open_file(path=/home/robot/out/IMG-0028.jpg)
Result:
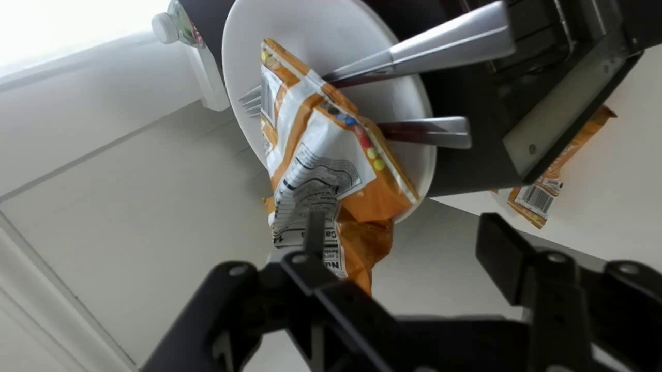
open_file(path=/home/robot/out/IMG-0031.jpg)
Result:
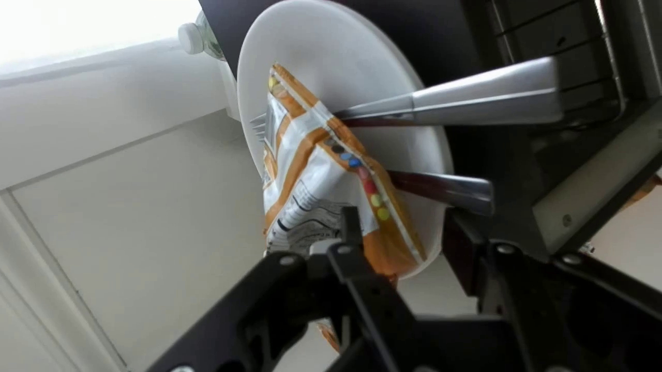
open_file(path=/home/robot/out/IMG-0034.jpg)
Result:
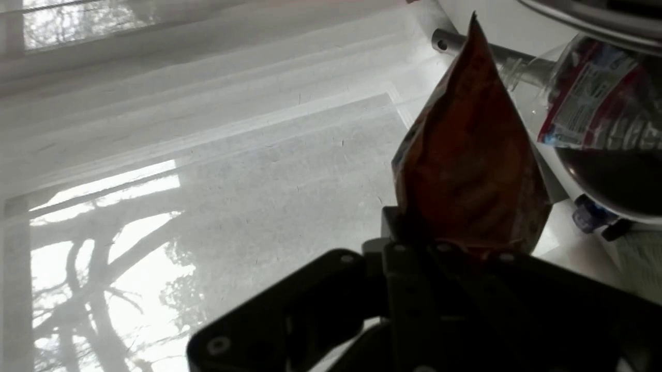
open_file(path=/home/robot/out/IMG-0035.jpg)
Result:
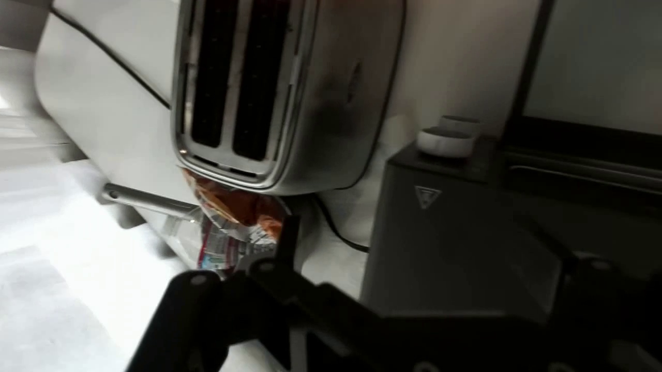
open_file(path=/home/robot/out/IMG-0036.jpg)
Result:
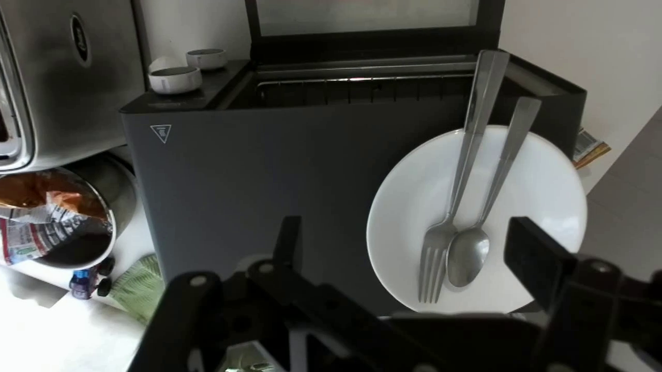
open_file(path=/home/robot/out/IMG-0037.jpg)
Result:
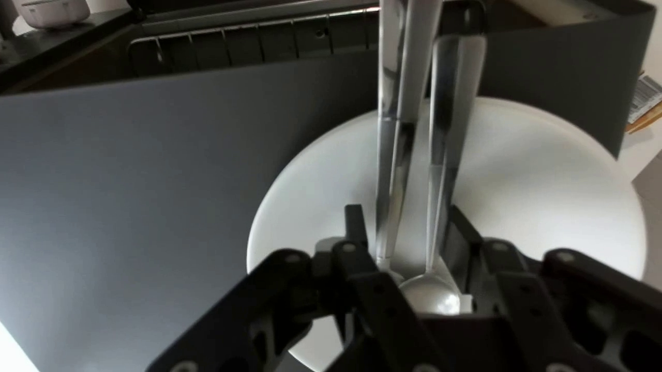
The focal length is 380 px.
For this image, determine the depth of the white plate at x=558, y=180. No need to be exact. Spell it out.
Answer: fourteen centimetres
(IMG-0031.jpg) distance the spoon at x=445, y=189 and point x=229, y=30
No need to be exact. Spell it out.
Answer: twenty centimetres
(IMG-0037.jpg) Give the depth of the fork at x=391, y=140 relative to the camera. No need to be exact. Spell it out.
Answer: fourteen centimetres
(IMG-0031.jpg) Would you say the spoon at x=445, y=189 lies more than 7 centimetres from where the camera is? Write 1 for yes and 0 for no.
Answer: 1
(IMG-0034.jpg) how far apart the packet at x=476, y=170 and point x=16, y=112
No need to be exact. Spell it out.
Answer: fifty-nine centimetres
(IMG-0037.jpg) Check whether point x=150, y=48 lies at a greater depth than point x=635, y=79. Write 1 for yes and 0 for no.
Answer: 1
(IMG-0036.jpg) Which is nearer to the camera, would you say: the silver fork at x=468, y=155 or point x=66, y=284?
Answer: the silver fork at x=468, y=155
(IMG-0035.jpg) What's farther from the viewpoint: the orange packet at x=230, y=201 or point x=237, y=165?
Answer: the orange packet at x=230, y=201
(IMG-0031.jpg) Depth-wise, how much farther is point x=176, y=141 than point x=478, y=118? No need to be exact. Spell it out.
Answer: fifty-nine centimetres
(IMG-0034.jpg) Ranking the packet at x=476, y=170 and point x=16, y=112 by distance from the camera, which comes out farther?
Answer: point x=16, y=112
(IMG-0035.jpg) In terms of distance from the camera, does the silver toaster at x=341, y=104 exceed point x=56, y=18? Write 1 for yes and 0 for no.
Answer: 0
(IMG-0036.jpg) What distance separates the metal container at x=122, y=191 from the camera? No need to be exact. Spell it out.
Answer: fifty centimetres
